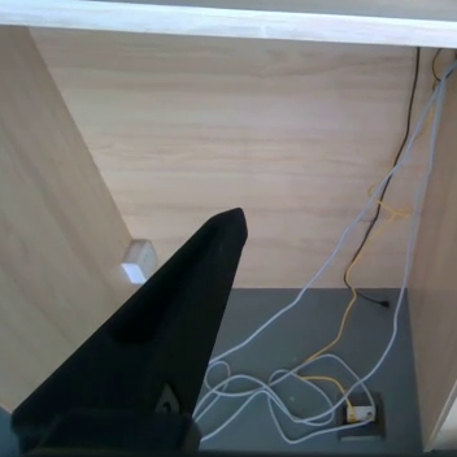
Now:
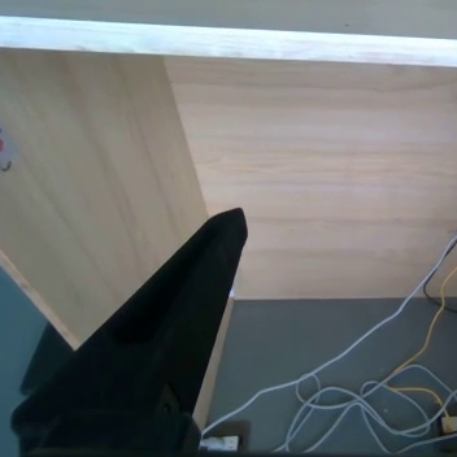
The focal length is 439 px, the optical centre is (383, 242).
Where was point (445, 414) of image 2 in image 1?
[348, 403]
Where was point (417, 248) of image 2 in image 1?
[331, 238]
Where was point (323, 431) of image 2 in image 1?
[225, 418]
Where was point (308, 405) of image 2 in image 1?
[214, 392]
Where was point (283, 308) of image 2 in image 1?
hidden
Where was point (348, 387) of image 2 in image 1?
[257, 375]
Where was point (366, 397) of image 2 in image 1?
[273, 386]
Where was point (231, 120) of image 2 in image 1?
[117, 104]
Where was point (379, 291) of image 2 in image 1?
[302, 281]
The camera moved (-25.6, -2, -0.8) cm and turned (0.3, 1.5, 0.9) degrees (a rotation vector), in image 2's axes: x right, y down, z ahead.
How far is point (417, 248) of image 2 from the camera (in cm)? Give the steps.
In image 1: (331, 238)
Lens distortion: small
Without the rotation = (331, 238) rotated by (-0.3, -1.5, -0.9) degrees = (319, 241)
Disparity in x = 319 − 417 = -98 px
Pixels from centre = 319 − 383 = -64 px
Depth = (focal length × move right − pixels from centre × move ahead) / disparity = (439 × (-25.6) − (-64) × (-0.8)) / (-98) = (-11238.4 − 51.2) / (-98) = -11289.6 / (-98) = 115.2 cm
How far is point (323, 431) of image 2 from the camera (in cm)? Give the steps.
In image 1: (225, 418)
Lens distortion: small
Without the rotation = (225, 418) rotated by (-0.3, -1.5, -0.9) degrees = (214, 425)
Disparity in x = 214 − 323 = -109 px
Pixels from centre = 214 − 383 = -169 px
Depth = (focal length × move right − pixels from centre × move ahead) / disparity = (439 × (-25.6) − (-169) × (-0.8)) / (-109) = (-11238.4 − 135.2) / (-109) = -11373.6 / (-109) = 104.3 cm
